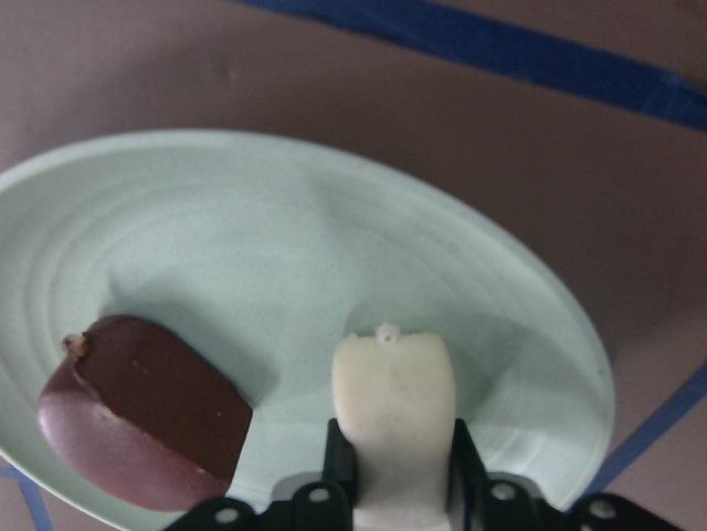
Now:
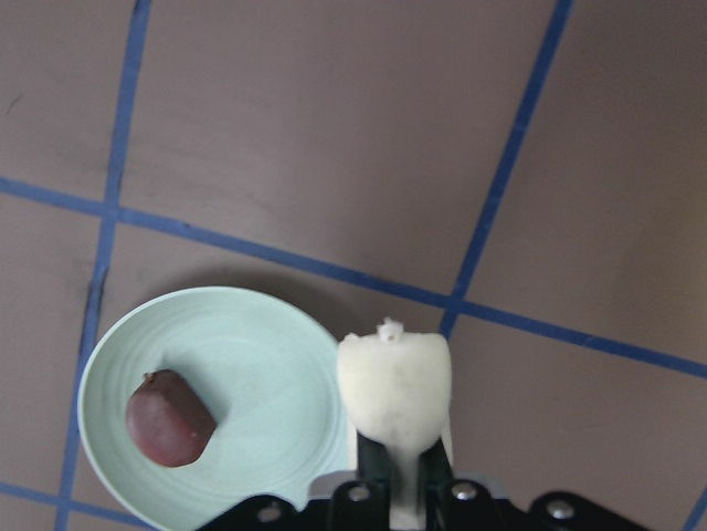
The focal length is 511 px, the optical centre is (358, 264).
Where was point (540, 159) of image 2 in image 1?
out of view
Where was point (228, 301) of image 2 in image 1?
[239, 162]
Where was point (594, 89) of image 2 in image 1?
out of view
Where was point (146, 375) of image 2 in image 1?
[68, 343]
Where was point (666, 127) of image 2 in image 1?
out of view
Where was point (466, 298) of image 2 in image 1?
out of view
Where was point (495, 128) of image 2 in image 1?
out of view
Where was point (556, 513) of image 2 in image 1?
on the gripper
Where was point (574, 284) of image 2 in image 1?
out of view
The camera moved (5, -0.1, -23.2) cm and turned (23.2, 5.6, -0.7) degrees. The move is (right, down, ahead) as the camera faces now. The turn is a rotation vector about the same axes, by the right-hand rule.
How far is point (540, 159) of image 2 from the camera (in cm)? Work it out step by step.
Match in image 1: out of view, so can't triangulate
Estimated depth ~ 32.7 cm
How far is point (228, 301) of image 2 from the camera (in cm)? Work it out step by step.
Match in image 1: (239, 162)
Lens distortion: small
Without the rotation = (239, 162) rotated by (-23.2, -5.6, 0.7) degrees = (184, 370)
Shift in y = 370 - 301 = 69 px
Pixels from centre = 370 - 264 = 106 px
Depth = (focal length * move down - pixels from centre * move ahead) / shift = (511 * (-0.1) - 106 * (-23.2)) / 69 = (-51.1 - (-2459.2)) / 69 = 2408.1 / 69 = 34.9 cm
